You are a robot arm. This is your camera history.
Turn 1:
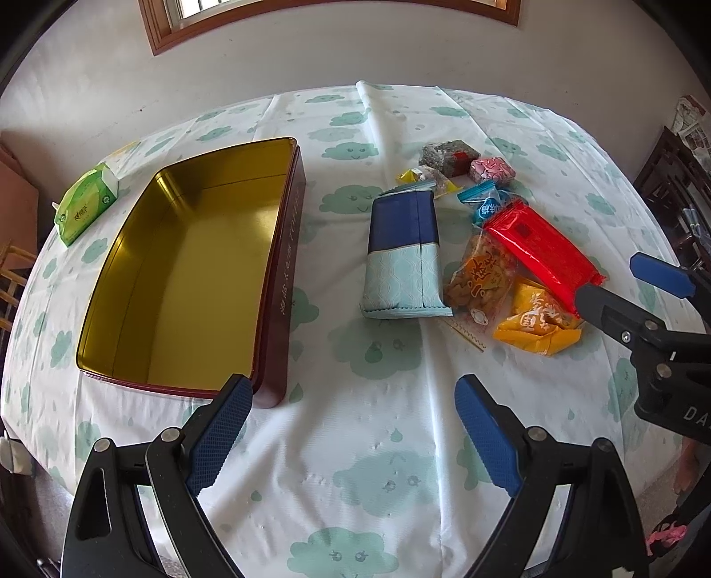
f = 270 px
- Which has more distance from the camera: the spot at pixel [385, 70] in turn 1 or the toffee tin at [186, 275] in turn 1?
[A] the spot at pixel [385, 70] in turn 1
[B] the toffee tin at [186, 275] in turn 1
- [A]
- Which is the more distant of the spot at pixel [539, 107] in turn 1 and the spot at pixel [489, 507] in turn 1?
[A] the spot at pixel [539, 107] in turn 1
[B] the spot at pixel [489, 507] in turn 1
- [A]
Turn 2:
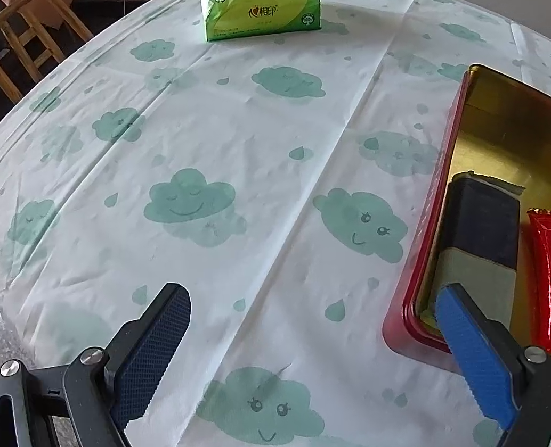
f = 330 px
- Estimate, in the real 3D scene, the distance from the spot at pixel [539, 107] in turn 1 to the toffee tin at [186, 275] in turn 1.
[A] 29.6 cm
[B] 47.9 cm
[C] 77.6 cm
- [C]
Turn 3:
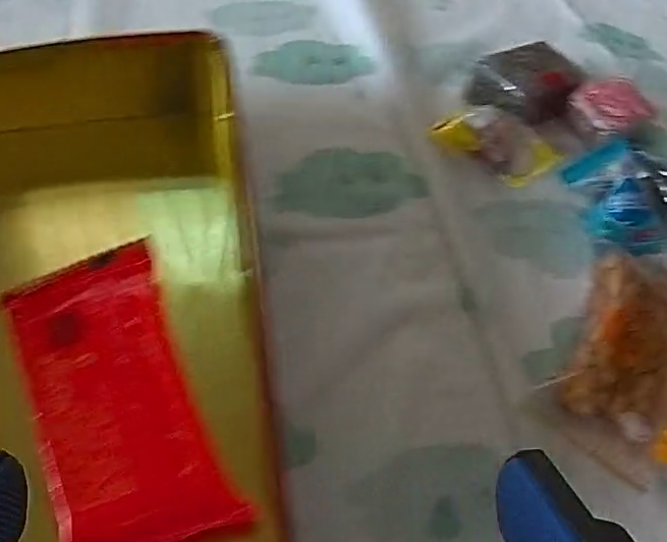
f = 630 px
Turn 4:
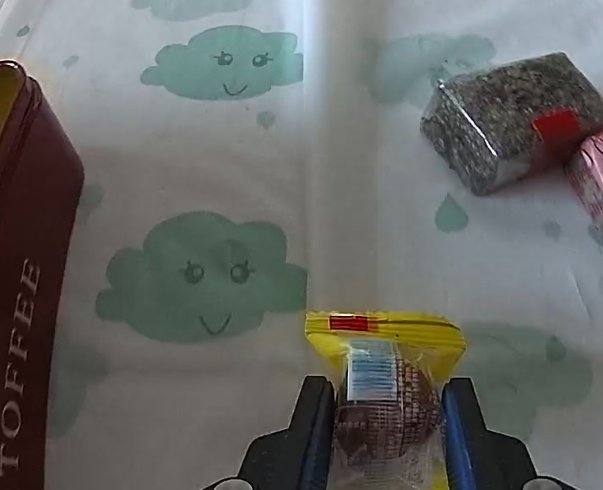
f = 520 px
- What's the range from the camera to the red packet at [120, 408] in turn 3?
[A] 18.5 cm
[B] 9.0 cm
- [A]
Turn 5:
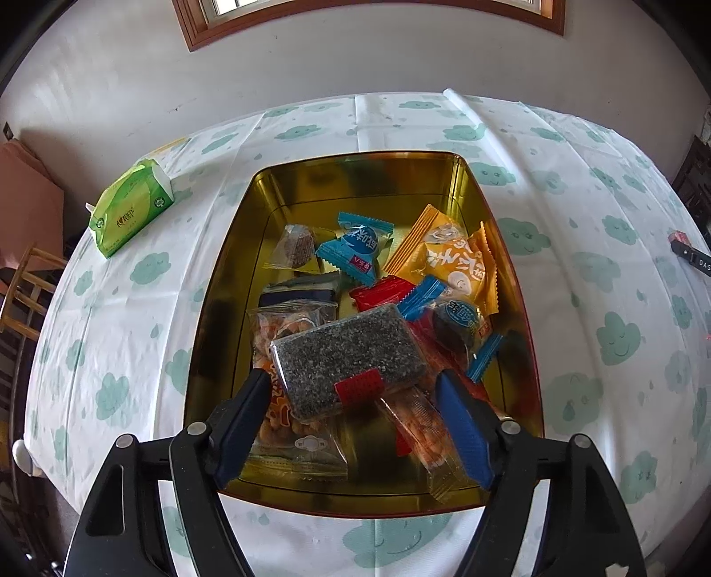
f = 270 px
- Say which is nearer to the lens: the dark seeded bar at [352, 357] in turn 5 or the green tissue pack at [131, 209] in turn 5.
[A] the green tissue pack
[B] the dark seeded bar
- [B]
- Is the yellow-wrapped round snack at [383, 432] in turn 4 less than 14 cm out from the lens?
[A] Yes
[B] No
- [A]
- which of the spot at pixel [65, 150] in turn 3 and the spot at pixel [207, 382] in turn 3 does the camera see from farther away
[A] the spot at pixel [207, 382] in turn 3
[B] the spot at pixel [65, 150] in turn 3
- [B]
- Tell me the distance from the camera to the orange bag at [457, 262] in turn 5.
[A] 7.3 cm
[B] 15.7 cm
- [B]
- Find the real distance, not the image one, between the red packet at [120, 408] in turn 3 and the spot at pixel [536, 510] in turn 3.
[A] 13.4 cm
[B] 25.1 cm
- [A]
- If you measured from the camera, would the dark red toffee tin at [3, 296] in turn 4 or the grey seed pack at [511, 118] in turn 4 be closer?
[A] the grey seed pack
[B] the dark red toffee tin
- [B]
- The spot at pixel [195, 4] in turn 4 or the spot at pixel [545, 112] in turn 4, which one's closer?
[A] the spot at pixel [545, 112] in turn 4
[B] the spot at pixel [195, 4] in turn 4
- [A]
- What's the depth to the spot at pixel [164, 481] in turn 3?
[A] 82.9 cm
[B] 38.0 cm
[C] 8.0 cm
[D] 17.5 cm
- [D]
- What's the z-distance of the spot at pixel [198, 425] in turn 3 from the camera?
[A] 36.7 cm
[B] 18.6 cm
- [B]
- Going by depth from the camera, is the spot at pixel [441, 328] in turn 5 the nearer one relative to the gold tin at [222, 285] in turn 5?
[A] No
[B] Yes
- [B]
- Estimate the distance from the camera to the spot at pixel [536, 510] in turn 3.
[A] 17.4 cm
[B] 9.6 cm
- [B]
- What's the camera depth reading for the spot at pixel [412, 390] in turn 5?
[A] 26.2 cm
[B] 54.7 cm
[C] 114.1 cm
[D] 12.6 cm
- [D]
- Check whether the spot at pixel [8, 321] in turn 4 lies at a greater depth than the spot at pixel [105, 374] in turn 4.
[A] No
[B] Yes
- [A]
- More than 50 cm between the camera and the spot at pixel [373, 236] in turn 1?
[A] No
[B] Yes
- [A]
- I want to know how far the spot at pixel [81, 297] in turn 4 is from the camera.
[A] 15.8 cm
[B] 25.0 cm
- [A]
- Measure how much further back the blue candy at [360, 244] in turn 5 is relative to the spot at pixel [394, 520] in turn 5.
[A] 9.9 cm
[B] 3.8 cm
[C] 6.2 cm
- [C]
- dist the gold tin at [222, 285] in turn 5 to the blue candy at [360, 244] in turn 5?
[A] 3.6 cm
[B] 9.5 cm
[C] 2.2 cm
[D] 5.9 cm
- [B]
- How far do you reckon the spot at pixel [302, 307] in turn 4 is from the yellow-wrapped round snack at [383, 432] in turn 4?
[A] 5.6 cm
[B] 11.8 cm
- [A]
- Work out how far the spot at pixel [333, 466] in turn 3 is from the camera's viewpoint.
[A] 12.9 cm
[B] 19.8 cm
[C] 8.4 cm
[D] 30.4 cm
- [B]
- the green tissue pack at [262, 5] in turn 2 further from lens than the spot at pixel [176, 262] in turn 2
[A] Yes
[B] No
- [A]
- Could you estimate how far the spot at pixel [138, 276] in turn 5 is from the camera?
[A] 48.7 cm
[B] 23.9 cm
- [B]
